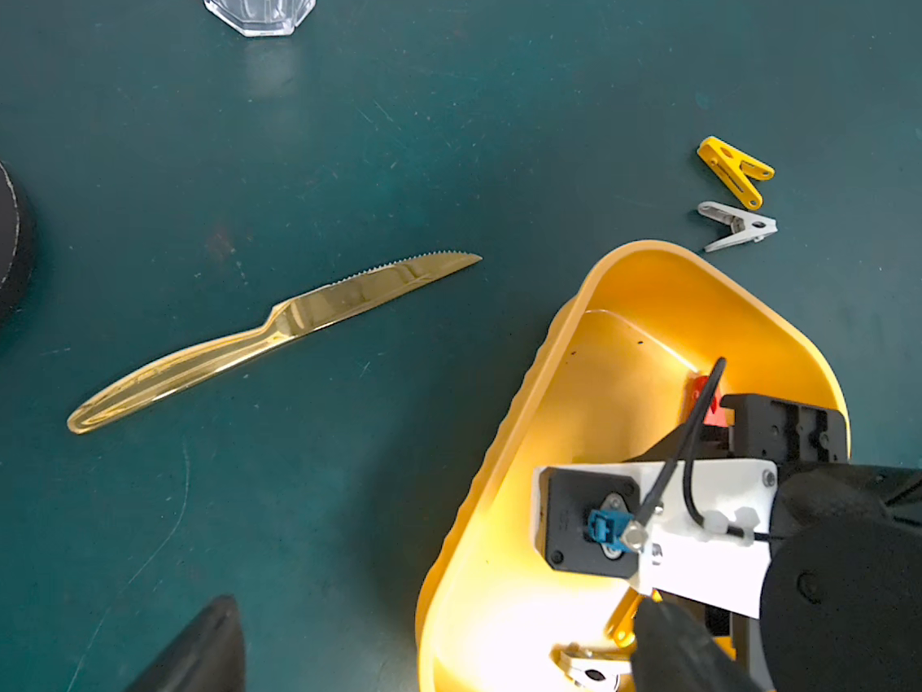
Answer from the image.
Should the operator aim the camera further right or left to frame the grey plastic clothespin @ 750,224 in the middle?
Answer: right
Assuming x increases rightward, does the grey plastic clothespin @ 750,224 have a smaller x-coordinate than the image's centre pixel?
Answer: no
